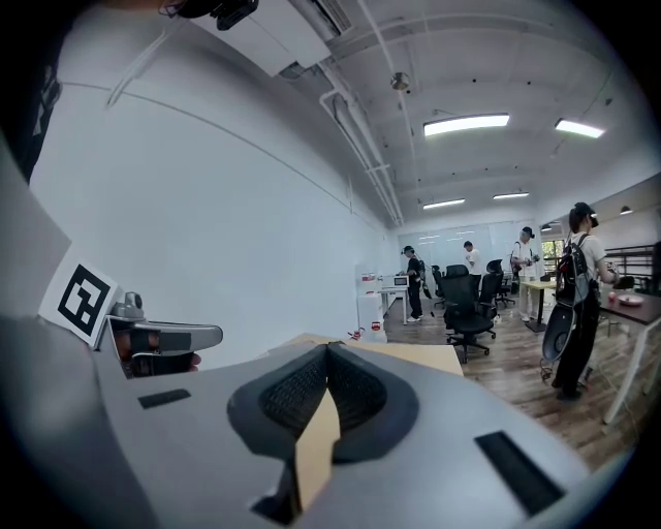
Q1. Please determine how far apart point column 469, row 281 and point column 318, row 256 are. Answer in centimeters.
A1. ~199.0 cm

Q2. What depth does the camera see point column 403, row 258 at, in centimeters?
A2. ~492.9 cm

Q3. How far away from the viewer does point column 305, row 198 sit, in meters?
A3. ~1.331 m

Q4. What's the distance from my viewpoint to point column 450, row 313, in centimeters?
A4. ~159.8 cm

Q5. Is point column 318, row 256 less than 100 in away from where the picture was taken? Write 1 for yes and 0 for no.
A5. 1

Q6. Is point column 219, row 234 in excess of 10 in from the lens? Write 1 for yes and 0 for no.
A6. 1

